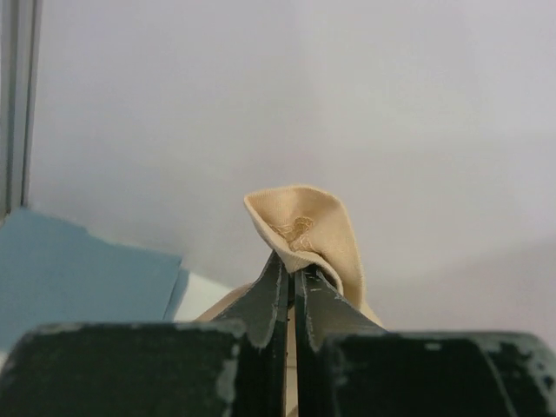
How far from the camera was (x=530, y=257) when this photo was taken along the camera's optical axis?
2.149 feet

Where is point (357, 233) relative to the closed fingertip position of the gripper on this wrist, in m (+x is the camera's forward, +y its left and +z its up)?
(0.510, -0.135, -0.025)

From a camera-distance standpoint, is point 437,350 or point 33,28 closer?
point 437,350

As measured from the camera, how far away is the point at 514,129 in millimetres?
520

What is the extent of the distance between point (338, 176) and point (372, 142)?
77 millimetres

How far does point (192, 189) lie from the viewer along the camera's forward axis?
0.639m

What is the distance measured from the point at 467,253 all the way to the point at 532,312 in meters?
0.234

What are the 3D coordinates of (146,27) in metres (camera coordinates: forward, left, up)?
(0.491, 0.168, 0.233)

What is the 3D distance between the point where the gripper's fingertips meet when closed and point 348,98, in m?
0.420

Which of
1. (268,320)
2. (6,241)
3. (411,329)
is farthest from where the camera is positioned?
(411,329)

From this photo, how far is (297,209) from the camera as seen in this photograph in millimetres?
142

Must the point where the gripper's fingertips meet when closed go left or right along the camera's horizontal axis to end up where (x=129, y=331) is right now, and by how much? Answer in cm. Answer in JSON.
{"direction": "left", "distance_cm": 2.0}

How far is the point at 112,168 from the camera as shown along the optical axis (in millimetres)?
631

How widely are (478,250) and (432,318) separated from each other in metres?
0.199

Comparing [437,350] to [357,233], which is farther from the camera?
[357,233]

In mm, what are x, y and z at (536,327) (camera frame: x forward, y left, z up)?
(766, -552, -255)

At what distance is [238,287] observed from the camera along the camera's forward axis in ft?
2.534

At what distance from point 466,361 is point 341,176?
22.65 inches

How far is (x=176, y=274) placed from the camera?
0.674 meters

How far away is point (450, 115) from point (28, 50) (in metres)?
0.581

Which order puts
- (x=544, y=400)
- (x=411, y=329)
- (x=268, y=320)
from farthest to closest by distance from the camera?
(x=411, y=329) → (x=268, y=320) → (x=544, y=400)

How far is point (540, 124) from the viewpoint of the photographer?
1.678ft

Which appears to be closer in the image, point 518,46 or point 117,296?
point 518,46

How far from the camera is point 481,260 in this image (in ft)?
2.197

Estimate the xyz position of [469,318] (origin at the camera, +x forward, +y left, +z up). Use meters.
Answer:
(0.764, -0.403, -0.231)

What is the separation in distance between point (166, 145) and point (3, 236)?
0.945ft

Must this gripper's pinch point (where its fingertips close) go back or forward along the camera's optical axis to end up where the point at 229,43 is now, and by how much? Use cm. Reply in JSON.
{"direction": "forward", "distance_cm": 34.5}
